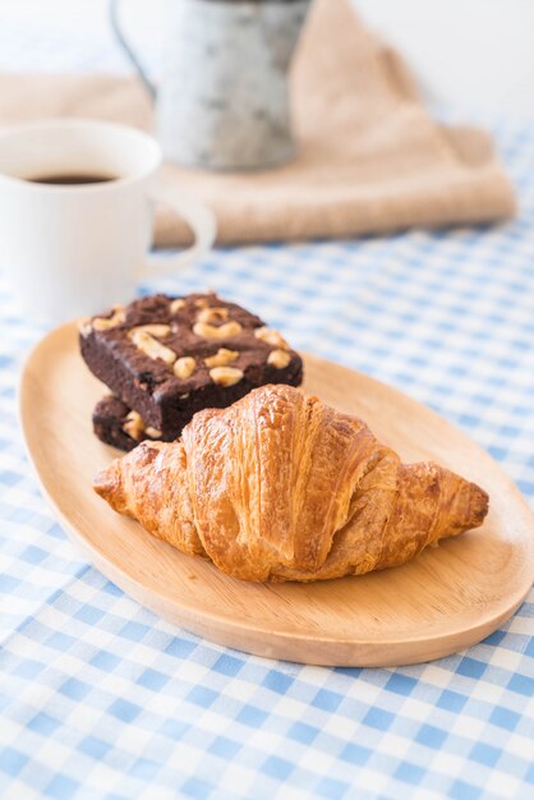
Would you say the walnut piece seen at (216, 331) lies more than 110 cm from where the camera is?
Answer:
no
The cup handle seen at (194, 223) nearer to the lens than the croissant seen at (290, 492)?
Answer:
no
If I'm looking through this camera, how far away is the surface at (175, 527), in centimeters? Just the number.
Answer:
64
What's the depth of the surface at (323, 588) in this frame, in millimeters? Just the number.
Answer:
632
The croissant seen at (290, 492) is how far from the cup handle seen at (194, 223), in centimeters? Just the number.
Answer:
27
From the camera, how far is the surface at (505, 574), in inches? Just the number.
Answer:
25
